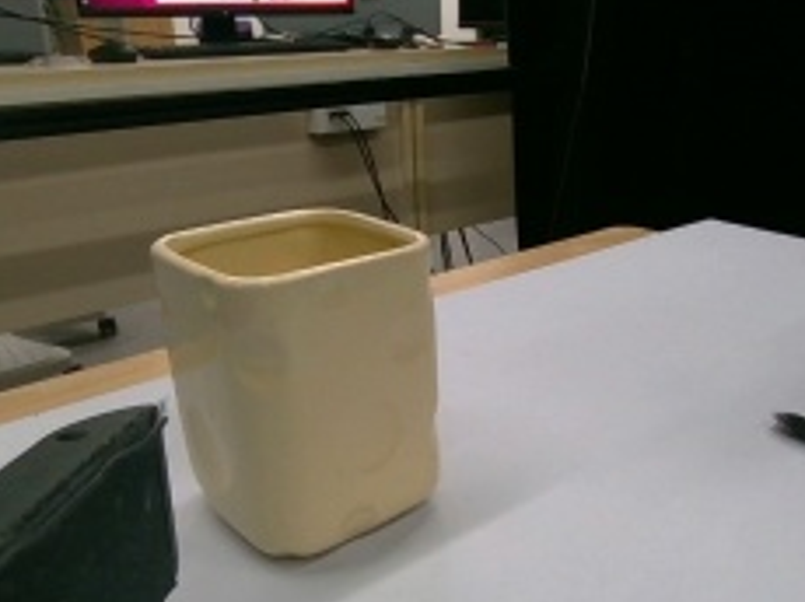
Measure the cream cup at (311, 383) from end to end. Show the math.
Actual span ≈ 13.3 cm
Endpoints: (284, 211), (337, 543)
Apparent span = √((337 − 284)² + (543 − 211)²) = 336 px
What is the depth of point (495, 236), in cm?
213.5
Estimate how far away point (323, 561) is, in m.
0.280
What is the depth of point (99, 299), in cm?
142.3
